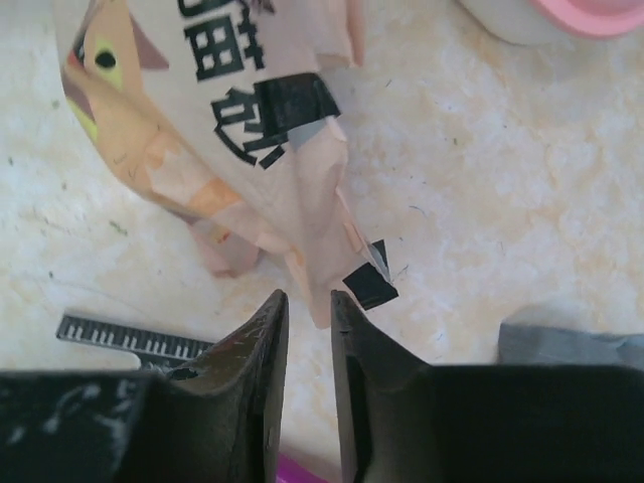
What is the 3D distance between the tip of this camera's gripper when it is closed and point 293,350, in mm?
167

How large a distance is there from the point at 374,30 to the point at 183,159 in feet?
0.703

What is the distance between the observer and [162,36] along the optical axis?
0.451 ft

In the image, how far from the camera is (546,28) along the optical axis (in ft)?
0.900

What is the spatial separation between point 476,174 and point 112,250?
288mm

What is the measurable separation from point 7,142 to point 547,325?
0.444 m

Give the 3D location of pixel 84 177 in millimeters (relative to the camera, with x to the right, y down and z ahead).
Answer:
(-161, -45, 264)

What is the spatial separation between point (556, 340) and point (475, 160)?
15.8 cm

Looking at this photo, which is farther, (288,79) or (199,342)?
(199,342)

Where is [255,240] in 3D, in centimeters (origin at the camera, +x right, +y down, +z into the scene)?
(-2.9, -0.2, 17.2)

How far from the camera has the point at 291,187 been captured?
0.152m

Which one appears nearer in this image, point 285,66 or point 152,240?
point 285,66

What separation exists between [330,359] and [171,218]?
0.160 metres

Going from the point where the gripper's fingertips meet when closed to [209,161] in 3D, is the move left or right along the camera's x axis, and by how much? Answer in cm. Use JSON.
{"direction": "left", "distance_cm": 3.9}

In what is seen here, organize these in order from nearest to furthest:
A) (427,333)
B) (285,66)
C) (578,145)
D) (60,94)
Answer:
(285,66) < (60,94) < (427,333) < (578,145)

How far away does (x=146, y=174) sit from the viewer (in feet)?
0.568

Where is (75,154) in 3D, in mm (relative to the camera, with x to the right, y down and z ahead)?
(-165, -61, 262)

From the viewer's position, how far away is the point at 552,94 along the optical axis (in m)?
0.344

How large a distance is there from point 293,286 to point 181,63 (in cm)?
19.0

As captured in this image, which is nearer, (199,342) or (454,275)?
(199,342)

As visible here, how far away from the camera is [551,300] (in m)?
0.355

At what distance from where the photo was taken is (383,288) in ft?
0.638

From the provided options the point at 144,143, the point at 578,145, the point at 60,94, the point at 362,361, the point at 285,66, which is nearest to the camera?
the point at 362,361

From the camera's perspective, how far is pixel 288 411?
305mm

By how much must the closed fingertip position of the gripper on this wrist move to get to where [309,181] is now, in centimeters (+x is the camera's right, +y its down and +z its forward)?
(-0.1, -4.5, 0.5)

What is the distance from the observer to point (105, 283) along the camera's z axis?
270 millimetres

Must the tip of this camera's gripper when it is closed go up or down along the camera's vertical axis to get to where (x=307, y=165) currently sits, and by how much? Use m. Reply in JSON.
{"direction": "up", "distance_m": 0.050}
